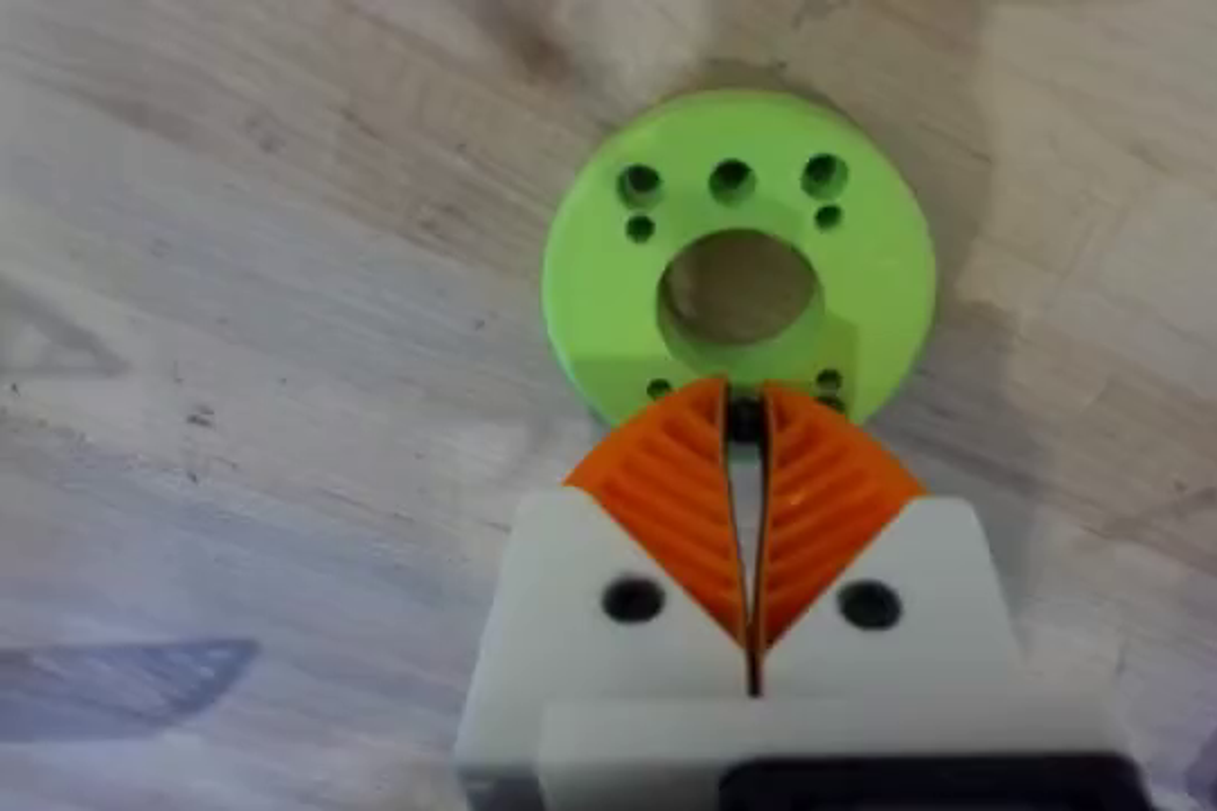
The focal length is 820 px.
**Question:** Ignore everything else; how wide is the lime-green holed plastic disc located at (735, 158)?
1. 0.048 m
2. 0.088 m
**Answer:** 2

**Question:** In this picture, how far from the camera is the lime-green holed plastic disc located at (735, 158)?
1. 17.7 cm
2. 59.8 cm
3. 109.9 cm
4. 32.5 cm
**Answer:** 1

